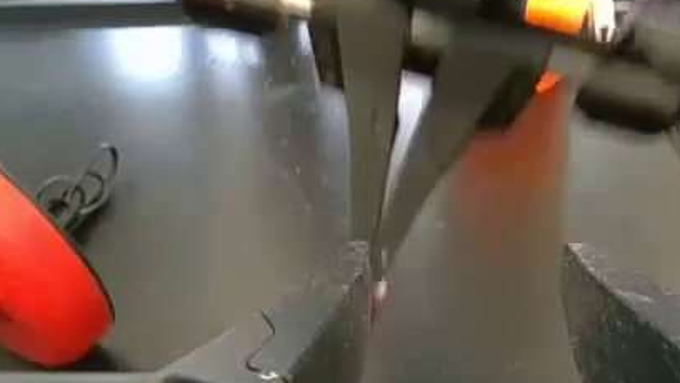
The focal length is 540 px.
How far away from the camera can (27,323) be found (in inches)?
9.55

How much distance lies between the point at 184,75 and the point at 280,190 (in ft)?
0.666

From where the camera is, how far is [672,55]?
145 millimetres

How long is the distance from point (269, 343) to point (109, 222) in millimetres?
352

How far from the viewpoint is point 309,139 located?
1.456 ft

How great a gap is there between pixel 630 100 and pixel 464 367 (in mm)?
171

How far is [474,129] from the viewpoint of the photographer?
158 mm

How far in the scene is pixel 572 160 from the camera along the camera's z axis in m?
0.402

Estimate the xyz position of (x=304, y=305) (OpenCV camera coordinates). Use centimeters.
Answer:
(-0.5, 1.6, 7.7)

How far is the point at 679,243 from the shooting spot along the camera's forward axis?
1.090ft

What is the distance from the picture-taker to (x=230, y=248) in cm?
36.0

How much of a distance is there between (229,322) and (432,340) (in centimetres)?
11.5

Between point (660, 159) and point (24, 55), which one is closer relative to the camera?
point (660, 159)

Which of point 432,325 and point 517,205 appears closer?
point 432,325

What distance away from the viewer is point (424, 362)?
0.941ft

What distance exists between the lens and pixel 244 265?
1.142 feet

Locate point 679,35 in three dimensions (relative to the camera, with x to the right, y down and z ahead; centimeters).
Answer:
(9.8, -4.5, 14.5)

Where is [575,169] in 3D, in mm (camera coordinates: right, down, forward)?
(181, -17, 395)

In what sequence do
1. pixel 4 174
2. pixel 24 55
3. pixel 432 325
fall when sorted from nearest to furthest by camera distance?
pixel 4 174
pixel 432 325
pixel 24 55

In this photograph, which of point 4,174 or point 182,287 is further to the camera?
point 182,287

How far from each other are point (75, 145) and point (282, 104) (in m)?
0.168

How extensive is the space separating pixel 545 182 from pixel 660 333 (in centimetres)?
34.3

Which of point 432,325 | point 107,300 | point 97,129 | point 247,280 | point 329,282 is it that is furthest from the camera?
point 97,129
